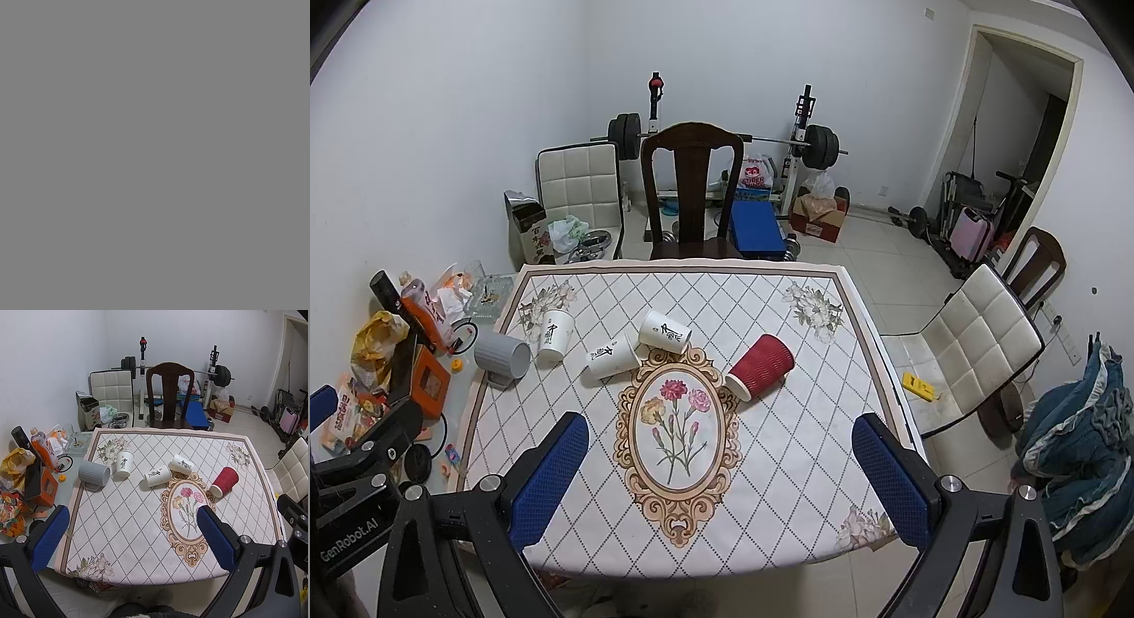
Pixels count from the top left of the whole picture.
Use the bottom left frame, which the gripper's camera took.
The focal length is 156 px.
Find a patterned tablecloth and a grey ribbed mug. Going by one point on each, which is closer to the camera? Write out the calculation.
Patterned tablecloth: pixel (131, 529), depth ≈ 49.2 cm
Grey ribbed mug: pixel (94, 474), depth ≈ 55.9 cm
Comparison: 49.2 < 55.9
Closer: patterned tablecloth
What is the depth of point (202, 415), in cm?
177.4
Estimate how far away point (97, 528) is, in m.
0.50
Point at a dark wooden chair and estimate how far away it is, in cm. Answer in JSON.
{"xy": [170, 395], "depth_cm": 125.5}
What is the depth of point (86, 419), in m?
1.20
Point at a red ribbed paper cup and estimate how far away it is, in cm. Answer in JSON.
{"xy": [225, 482], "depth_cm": 51.0}
